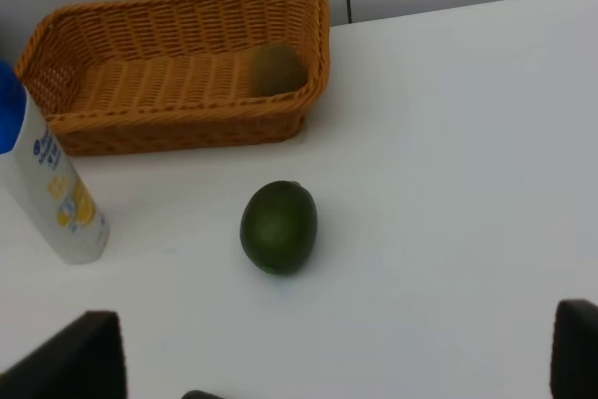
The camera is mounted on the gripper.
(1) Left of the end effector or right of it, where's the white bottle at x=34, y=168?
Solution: left
